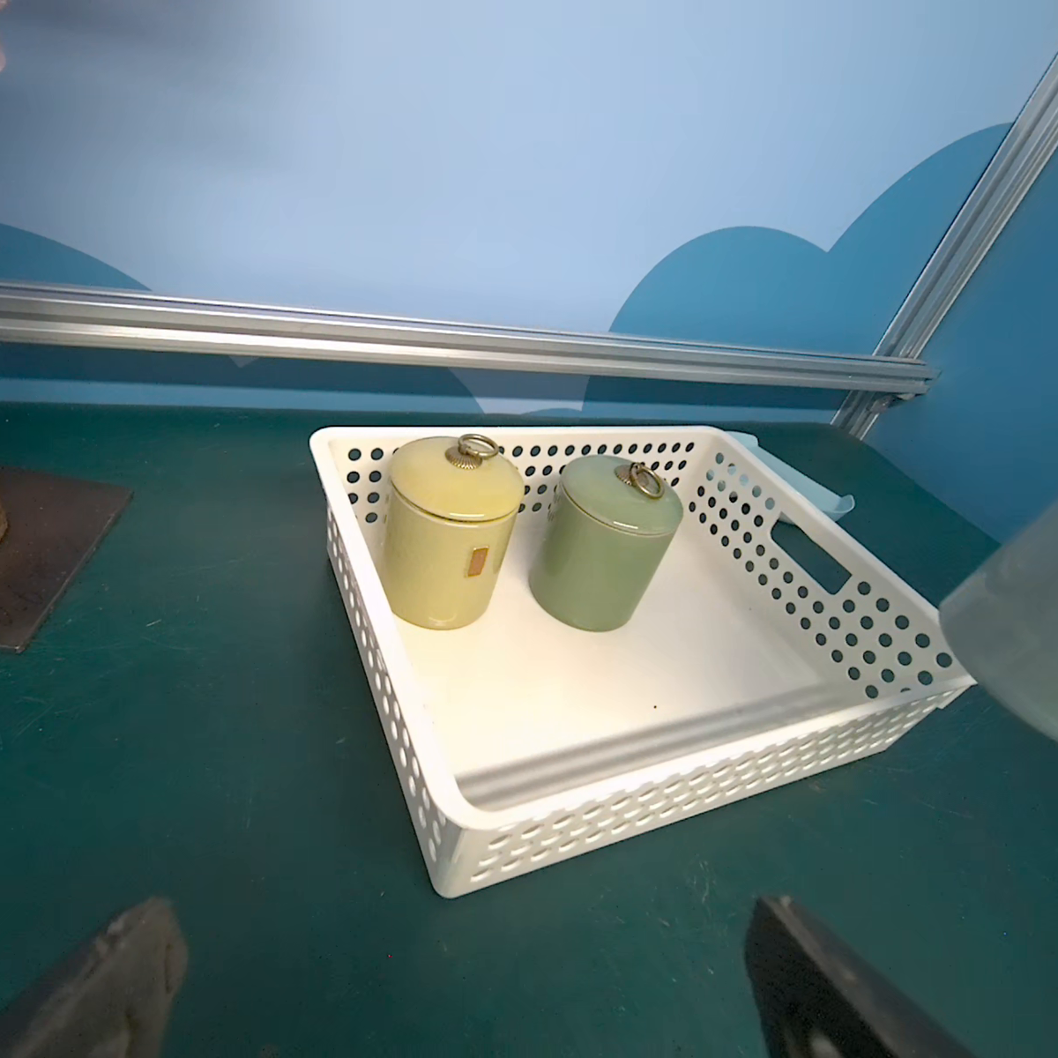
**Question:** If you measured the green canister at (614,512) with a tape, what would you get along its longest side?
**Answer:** Estimated 10.5 cm.

